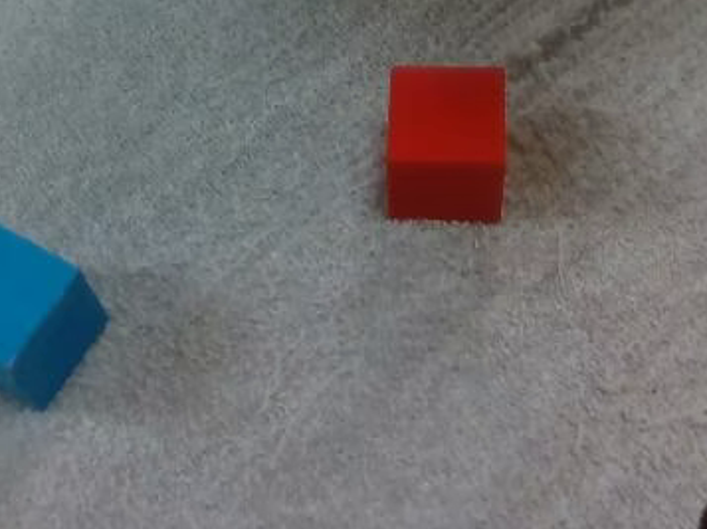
Planning a pinch grasp on the red cube at (446, 143): how wide is it?
=> 2.9cm
Please estimate the real-world length of the red cube at (446, 143), taking its longest visible dimension.
=> 4.2cm
Calculate the distance from the red cube at (446, 143) to the blue cube at (14, 314).
=> 11.2cm
